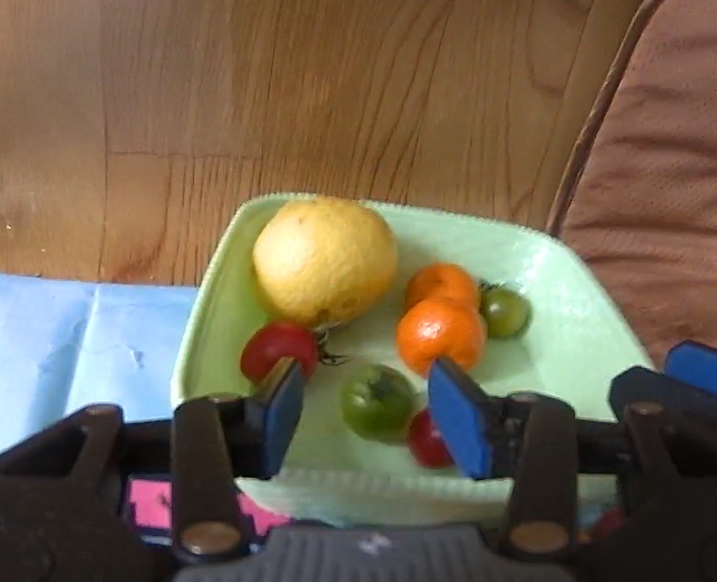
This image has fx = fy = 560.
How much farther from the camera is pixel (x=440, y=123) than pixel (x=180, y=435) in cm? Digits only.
22.3

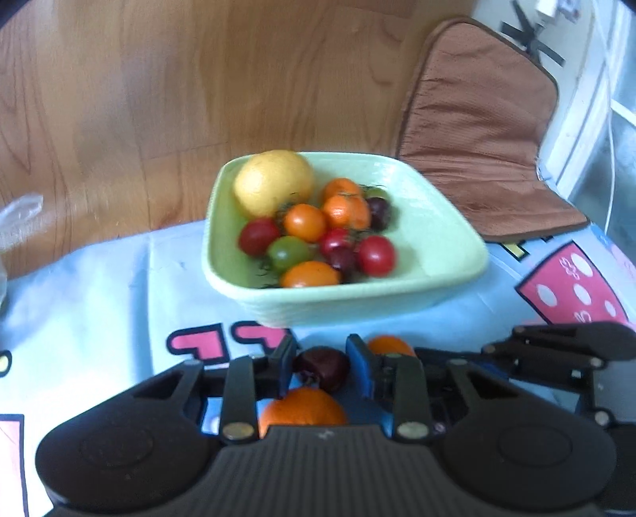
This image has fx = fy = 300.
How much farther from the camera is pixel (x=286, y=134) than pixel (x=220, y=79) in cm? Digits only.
7.6

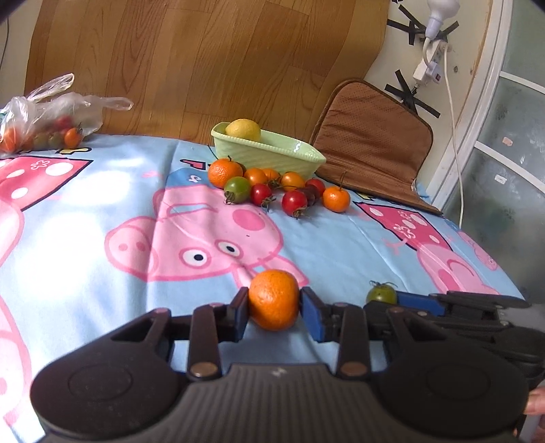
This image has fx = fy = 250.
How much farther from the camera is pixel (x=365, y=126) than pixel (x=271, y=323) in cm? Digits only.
40.5

